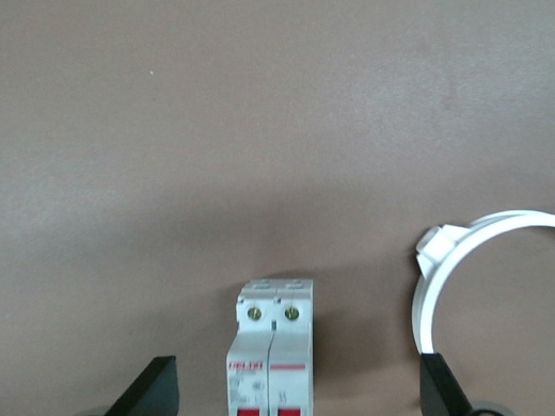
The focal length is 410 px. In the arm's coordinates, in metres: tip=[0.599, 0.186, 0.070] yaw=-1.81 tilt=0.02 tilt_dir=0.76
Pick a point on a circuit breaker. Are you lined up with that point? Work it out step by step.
Circuit breaker: pixel (273, 365)
Where the gripper would land: (302, 340)
Gap right in the picture ≈ -0.012 m
Gap up in the picture ≈ -0.007 m
Picture right, in the arm's axes = (cos(yaw), sin(yaw)) = (cos(-1.81), sin(-1.81)) = (-0.237, -0.972)
Picture up, in the arm's axes = (-sin(yaw), cos(yaw)) = (0.972, -0.237)
Move = gap right * picture right + gap up * picture up = -0.012 * (-0.237, -0.972) + (-0.007) * (0.972, -0.237) = (-0.004, 0.013) m
New position = tip + move = (0.599, 0.186) + (-0.004, 0.013) = (0.595, 0.199) m
Distance to move = sqrt((-0.004)^2 + 0.013^2) = 0.014 m
Lined up (within 0.02 m)? 0.014 < 0.02, so yes
